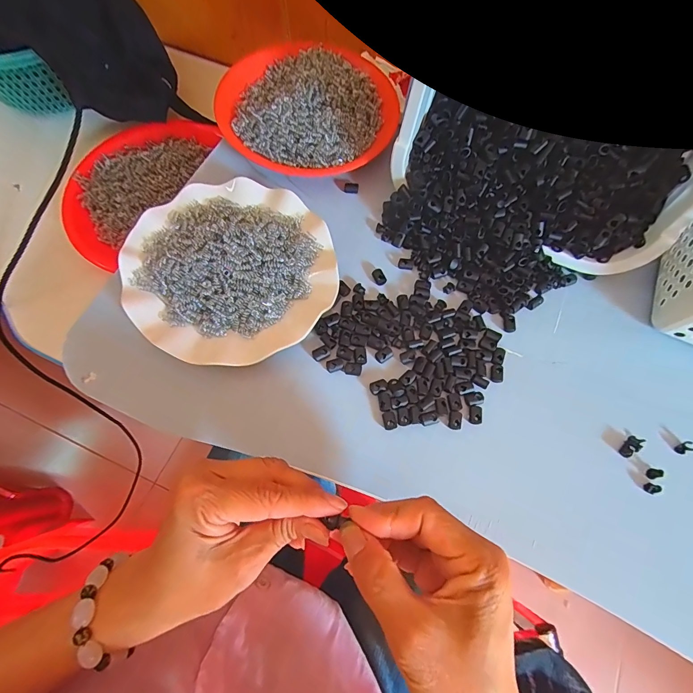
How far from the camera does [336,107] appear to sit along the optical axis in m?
0.373

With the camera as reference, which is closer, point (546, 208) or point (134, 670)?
point (134, 670)

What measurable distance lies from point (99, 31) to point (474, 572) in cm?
64.7

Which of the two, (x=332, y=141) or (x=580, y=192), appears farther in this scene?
(x=332, y=141)

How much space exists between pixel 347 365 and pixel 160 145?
0.378 m

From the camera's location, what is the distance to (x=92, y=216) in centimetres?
41.7

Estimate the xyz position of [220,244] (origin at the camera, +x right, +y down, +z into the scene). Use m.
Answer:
(-0.111, -0.090, 0.311)

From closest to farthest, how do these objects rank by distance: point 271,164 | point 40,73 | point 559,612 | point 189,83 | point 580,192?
point 580,192 → point 271,164 → point 40,73 → point 189,83 → point 559,612

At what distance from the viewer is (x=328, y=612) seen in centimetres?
34.5

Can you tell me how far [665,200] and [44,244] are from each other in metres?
0.605

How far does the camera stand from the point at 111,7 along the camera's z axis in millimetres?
390

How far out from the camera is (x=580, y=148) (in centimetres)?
30.2

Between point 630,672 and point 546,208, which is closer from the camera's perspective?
point 546,208

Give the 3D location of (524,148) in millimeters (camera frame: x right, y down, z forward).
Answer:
(158, -175, 312)

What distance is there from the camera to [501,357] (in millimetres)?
321

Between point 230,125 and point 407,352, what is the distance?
0.297 metres

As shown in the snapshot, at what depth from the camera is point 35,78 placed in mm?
421

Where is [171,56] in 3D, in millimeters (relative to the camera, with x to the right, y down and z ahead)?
(-237, -395, 480)

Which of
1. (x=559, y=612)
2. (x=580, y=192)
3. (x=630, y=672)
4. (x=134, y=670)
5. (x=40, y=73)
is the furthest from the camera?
(x=630, y=672)

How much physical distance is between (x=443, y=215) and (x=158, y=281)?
26.7cm

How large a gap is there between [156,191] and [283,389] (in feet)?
0.998

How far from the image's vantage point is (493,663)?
0.531 feet

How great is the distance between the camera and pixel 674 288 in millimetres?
315
